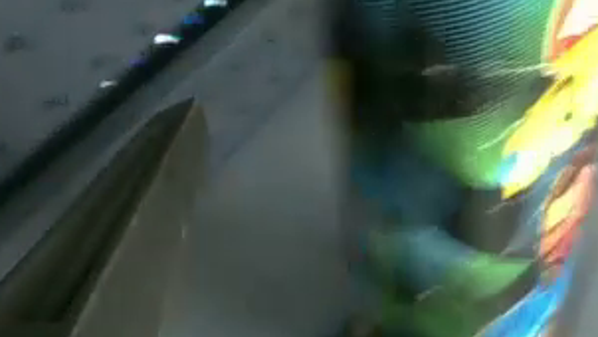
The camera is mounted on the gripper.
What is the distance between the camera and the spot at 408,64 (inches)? 4.5 in
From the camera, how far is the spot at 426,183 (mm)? 129 mm
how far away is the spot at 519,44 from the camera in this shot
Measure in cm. 10.4 cm
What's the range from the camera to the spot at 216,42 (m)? 0.259 m
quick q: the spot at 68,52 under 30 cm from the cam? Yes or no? Yes
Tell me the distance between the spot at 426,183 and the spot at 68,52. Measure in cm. 12.4 cm
